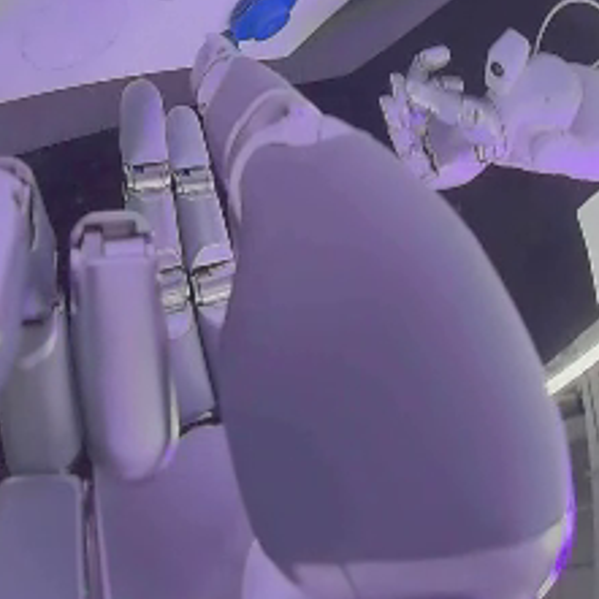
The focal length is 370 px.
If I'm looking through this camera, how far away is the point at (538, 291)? Approx. 106 cm
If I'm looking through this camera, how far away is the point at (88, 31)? Approx. 16 cm
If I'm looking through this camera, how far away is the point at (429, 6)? Approx. 59 cm
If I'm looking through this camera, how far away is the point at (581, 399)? Approx. 243 cm
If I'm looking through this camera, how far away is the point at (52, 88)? Approx. 19 cm
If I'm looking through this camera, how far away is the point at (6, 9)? Approx. 11 cm
